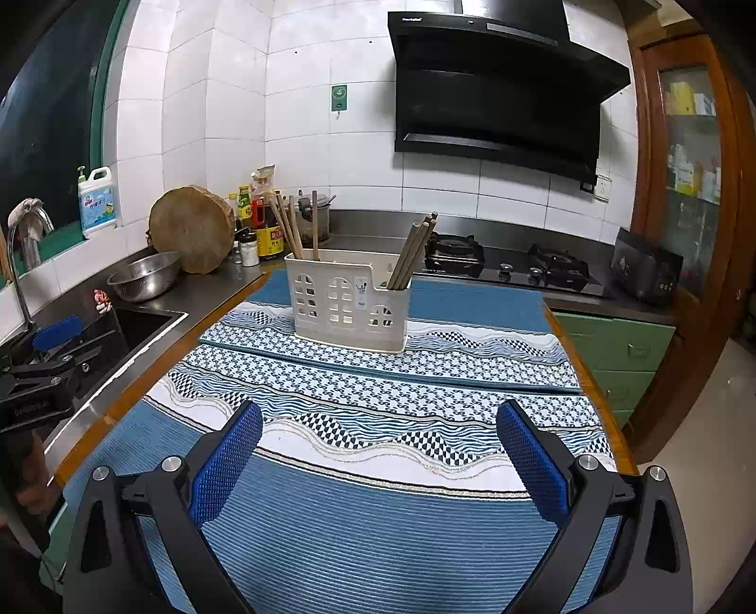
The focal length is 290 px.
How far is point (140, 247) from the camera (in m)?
0.80
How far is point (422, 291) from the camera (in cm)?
65.0
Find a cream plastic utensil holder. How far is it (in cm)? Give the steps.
Position in the image: (339, 301)
Endpoints: (290, 296), (408, 304)
Apparent span = √((408 − 290)² + (304 − 296)²) = 118 px
Real span ≈ 18.9 cm
Depth = focal length × real span ÷ apparent span = 290 × 18.9 ÷ 118 = 46.4 cm
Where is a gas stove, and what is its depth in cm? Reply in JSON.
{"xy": [455, 256], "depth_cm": 95.7}
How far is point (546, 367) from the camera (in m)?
0.42
